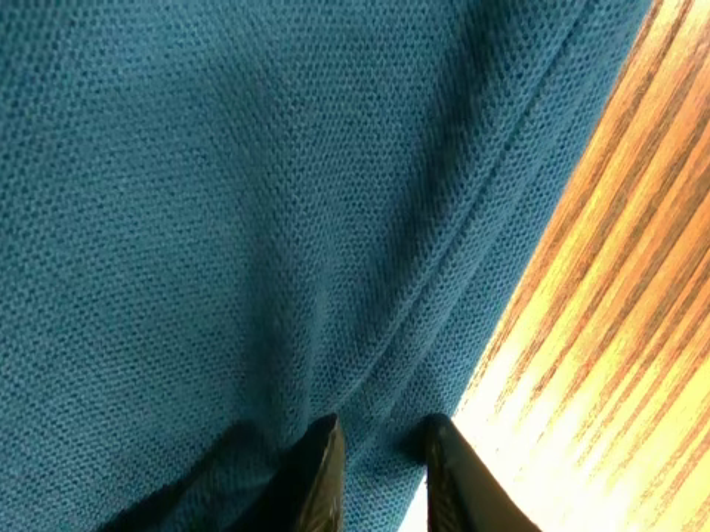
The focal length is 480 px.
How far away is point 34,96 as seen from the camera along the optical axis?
69mm

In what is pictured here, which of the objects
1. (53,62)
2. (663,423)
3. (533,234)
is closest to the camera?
(53,62)

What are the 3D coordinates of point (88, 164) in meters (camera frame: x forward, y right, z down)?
(0.075, -0.040, -0.015)

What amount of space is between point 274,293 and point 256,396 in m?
0.02

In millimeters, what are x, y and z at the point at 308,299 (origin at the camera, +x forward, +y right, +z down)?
(88, -8, 6)

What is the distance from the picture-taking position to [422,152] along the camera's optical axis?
0.275ft

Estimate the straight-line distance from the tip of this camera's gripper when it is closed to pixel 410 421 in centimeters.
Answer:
0.7

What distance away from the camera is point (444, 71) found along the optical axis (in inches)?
3.11

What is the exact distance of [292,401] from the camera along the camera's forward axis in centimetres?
9.4

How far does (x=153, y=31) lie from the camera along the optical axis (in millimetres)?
70

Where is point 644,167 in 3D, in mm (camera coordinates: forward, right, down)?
(91, 57, -20)

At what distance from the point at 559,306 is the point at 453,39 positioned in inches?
2.26

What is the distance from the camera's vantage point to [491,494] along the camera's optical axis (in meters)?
0.06

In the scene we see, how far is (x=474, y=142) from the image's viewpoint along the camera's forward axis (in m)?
0.08

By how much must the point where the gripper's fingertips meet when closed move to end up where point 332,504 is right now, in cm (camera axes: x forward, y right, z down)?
(-1.2, -1.0, 0.7)

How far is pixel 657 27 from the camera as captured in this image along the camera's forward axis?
0.08 m

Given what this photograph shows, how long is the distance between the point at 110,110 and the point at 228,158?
1.8 cm

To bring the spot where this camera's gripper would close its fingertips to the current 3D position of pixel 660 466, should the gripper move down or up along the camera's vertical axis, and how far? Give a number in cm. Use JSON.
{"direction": "down", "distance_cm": 2.0}

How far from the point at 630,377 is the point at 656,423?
0.061 ft

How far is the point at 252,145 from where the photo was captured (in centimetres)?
7.8

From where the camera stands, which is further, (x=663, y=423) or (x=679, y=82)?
(x=663, y=423)

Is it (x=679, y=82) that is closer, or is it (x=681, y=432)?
(x=679, y=82)

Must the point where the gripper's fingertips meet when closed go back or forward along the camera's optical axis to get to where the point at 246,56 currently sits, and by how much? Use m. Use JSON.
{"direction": "back", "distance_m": 0.022}

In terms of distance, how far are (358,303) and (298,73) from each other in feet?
0.14

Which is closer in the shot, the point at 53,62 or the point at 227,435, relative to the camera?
the point at 53,62

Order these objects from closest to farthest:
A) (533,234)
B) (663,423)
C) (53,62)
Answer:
1. (53,62)
2. (533,234)
3. (663,423)

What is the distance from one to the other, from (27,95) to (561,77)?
81 millimetres
